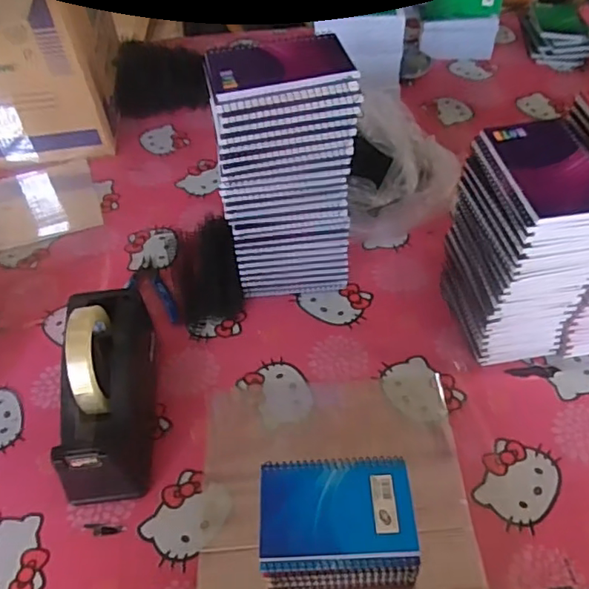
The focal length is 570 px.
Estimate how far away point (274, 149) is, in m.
0.59
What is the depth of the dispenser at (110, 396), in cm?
58.0
